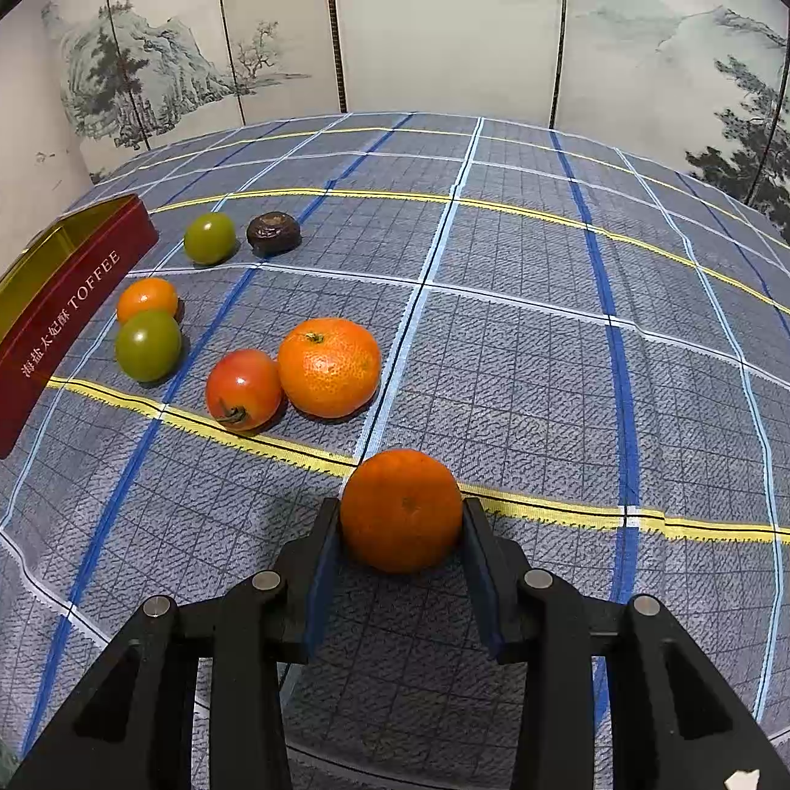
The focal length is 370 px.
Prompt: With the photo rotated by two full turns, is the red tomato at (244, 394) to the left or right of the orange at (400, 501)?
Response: Left

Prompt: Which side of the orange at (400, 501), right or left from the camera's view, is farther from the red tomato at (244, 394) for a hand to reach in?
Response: Right

